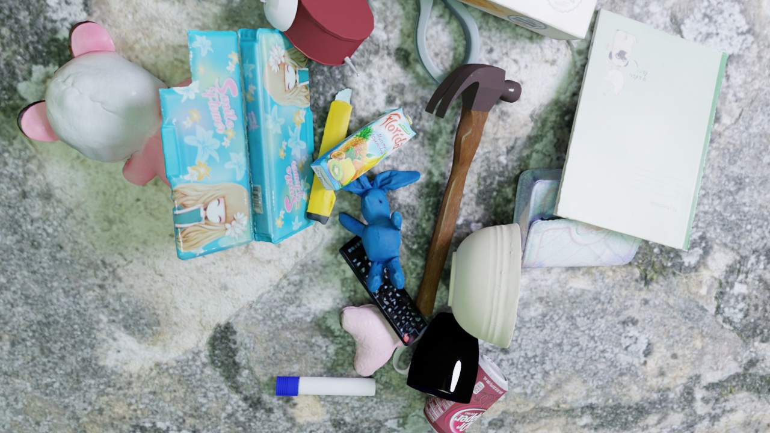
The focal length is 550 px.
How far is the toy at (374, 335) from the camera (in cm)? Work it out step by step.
Opposite edges: (349, 306), (370, 375)
Actual span: about 9.5 cm
Span in the image = sqrt((370 - 349)^2 + (375 - 306)^2) = 72 px
Distance = focal length * actual span / span in the image = 550 * 9.5 / 72 = 72.6 cm
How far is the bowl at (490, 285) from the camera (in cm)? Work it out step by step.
Opposite edges: (510, 223), (500, 347)
Actual span: about 15.1 cm
Span in the image = sqrt((510 - 500)^2 + (347 - 223)^2) = 124 px
Distance = focal length * actual span / span in the image = 550 * 15.1 / 124 = 67.0 cm
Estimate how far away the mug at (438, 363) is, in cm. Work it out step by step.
Opposite edges: (452, 313), (427, 393)
Actual span: about 11.0 cm
Span in the image = sqrt((452 - 427)^2 + (393 - 313)^2) = 84 px
Distance = focal length * actual span / span in the image = 550 * 11.0 / 84 = 72.0 cm
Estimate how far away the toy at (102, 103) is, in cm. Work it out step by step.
Opposite edges: (18, 117), (168, 183)
Actual span: about 17.8 cm
Span in the image = sqrt((168 - 18)^2 + (183 - 117)^2) = 164 px
Distance = focal length * actual span / span in the image = 550 * 17.8 / 164 = 59.7 cm
